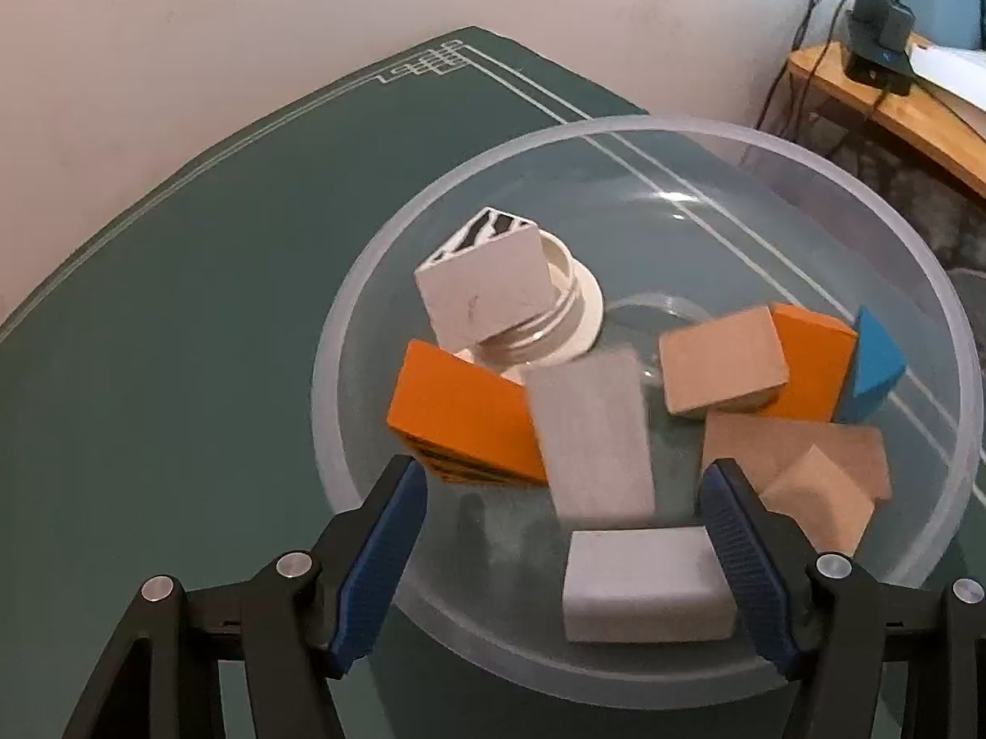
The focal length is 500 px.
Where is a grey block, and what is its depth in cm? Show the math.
Position in the image: (597, 440)
Endpoints: (539, 450), (650, 433)
Span in pixels = sqrt((650 - 539)^2 + (450 - 433)^2) = 112 px
Real span: about 3.2 cm
Distance from the camera = focal length * real span / span in pixels = 500 * 3.2 / 112 = 14.3 cm
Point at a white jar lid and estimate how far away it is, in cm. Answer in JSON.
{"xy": [566, 318], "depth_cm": 17.3}
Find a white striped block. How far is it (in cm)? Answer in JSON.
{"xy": [482, 284], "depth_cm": 14.9}
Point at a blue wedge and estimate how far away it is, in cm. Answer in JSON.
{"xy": [875, 370], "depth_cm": 13.1}
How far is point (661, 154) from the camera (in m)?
0.22
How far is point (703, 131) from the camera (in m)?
0.21
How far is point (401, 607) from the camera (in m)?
0.11
